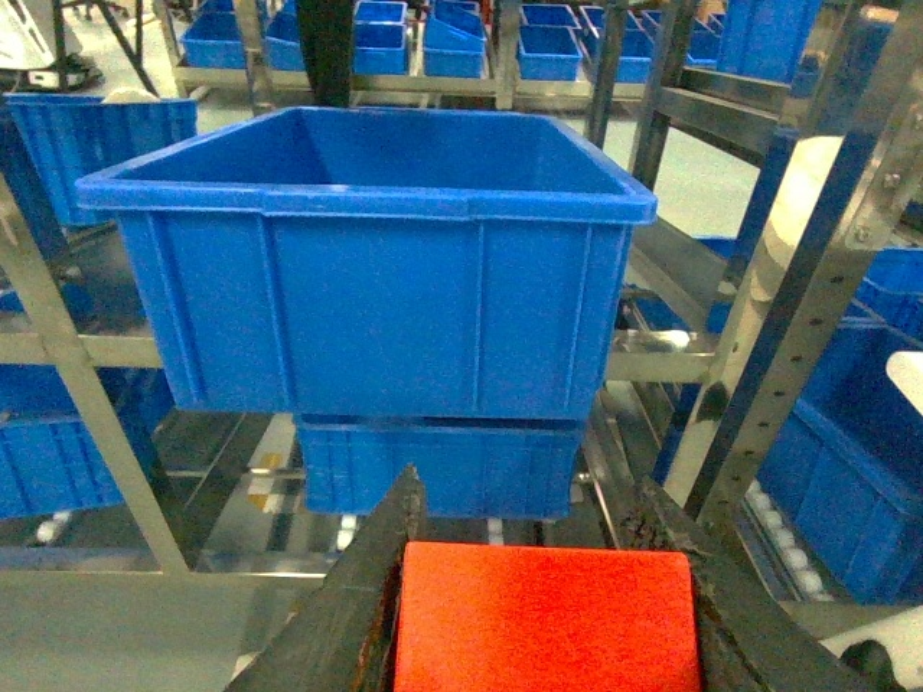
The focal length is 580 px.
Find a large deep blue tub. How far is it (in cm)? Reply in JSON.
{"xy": [377, 260], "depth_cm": 36.0}
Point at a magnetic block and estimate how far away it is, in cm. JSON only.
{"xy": [548, 622], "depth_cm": 6.6}
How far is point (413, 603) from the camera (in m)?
0.070
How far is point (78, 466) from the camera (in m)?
0.845
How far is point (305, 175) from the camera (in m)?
0.749
